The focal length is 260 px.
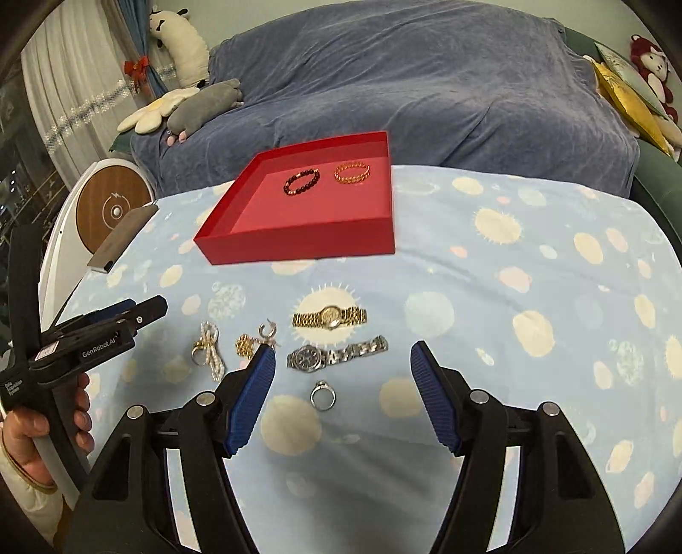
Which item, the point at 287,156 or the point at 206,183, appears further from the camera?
the point at 206,183

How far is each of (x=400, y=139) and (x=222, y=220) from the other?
0.602 m

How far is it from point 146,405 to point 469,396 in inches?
11.97

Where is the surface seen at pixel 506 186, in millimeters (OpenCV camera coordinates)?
(246, -134, 318)

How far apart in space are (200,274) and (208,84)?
1.700m

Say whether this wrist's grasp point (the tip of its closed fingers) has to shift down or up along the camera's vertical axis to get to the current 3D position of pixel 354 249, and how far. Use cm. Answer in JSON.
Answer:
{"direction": "up", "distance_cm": 6.5}

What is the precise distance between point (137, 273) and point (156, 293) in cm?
10.3

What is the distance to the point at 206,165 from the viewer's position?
0.919m

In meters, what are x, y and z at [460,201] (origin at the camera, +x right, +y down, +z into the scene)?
(0.157, -0.099, 0.311)

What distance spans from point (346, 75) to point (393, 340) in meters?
1.132

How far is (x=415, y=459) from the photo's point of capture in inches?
5.76

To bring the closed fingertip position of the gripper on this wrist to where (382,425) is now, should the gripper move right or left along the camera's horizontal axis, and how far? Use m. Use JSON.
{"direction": "right", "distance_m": 0.029}

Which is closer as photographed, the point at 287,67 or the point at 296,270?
the point at 296,270

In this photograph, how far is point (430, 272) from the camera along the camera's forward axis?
248 mm

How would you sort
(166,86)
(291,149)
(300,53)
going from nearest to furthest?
(291,149)
(300,53)
(166,86)

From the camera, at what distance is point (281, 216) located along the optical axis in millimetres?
360

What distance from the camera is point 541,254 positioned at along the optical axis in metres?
0.232

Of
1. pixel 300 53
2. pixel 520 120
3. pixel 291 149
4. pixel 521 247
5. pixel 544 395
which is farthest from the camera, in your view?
pixel 300 53

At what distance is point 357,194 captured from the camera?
0.356m

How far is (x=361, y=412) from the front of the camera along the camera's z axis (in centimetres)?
17.8

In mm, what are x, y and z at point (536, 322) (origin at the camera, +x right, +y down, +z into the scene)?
(178, 42, 188)

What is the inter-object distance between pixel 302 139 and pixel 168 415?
88.0cm

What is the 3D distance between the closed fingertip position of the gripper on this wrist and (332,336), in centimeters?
9.9

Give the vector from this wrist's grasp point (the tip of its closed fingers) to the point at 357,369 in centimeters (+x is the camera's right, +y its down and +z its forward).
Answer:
(1.2, 3.8, 7.3)

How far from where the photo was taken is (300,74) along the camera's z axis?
0.951m

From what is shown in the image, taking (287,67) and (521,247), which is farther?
(287,67)

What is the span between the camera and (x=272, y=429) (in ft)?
0.585
